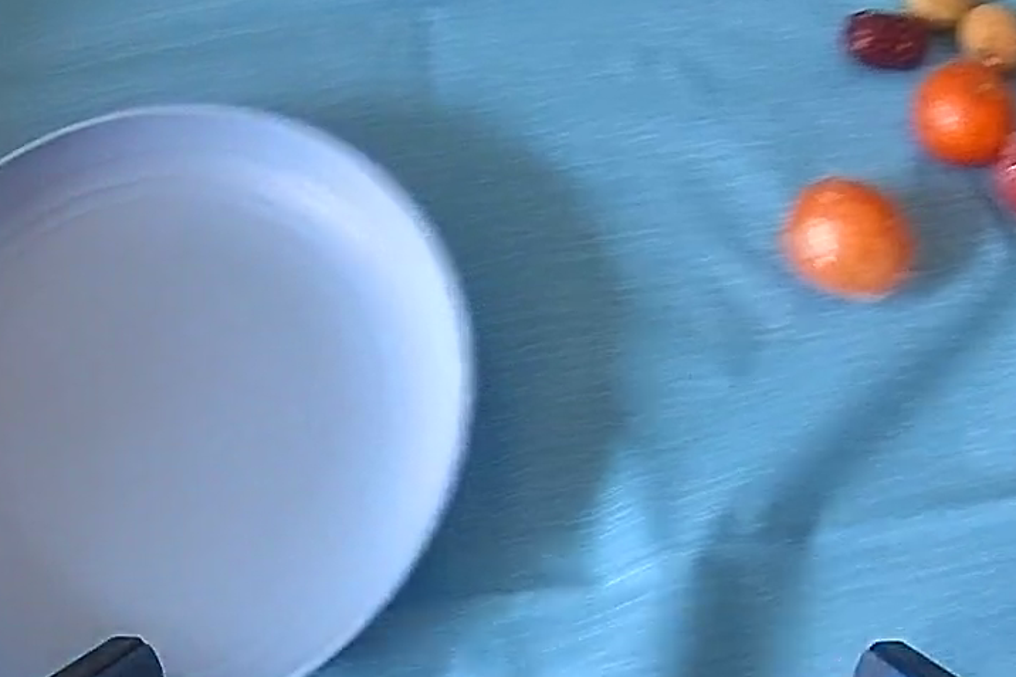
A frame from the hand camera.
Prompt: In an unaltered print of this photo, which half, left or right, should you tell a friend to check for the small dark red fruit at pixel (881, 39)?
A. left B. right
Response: B

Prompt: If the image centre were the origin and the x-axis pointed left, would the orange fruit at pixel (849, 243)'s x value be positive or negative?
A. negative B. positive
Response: A

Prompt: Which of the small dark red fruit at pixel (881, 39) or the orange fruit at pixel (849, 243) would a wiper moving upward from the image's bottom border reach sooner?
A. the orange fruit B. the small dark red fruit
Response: A

